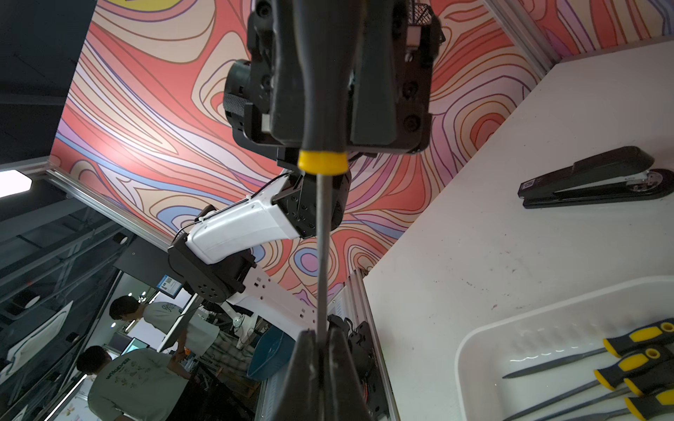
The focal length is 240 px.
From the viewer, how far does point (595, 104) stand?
425 mm

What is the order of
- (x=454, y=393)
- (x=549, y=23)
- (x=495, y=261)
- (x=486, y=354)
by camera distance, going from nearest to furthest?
(x=486, y=354) → (x=454, y=393) → (x=495, y=261) → (x=549, y=23)

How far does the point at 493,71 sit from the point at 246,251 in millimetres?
731

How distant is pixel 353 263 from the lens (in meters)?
0.81

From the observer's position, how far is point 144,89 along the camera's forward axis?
2.006 ft

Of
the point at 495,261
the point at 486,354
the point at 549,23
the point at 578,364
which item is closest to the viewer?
the point at 578,364

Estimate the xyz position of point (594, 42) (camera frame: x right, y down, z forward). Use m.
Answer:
(0.570, -0.331, 0.499)

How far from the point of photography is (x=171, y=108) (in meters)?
0.63

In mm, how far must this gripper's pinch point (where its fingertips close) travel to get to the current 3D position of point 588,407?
344

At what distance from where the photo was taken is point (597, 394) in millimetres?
246

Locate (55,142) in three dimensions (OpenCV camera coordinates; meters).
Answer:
(-0.752, -0.175, 0.656)

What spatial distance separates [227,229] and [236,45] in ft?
1.61

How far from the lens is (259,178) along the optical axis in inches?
27.23

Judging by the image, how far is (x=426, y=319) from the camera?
470mm

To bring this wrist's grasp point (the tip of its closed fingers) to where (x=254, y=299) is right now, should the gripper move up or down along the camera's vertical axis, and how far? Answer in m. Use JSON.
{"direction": "down", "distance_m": 0.093}

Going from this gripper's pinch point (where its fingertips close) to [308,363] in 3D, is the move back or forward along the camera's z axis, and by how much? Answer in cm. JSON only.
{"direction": "back", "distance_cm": 2.2}

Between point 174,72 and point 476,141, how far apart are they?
83.1 cm

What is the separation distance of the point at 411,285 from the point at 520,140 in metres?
0.39

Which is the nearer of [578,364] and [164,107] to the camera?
[578,364]

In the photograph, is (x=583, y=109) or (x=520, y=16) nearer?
(x=583, y=109)

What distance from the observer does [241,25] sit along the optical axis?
1.861 feet

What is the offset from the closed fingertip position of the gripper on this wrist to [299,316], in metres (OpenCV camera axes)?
(-0.050, 0.137, 0.351)

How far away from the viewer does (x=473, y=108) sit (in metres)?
0.64

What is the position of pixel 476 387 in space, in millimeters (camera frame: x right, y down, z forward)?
(194, 212, 301)

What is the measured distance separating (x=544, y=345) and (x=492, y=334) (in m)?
0.06

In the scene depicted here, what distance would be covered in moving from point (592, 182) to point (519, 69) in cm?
43.6
